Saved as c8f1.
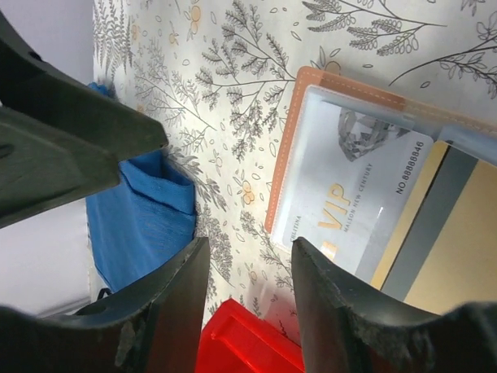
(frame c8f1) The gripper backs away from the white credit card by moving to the left.
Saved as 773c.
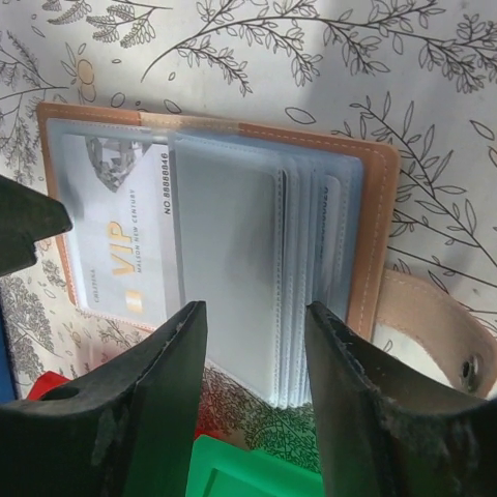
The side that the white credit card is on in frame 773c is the left.
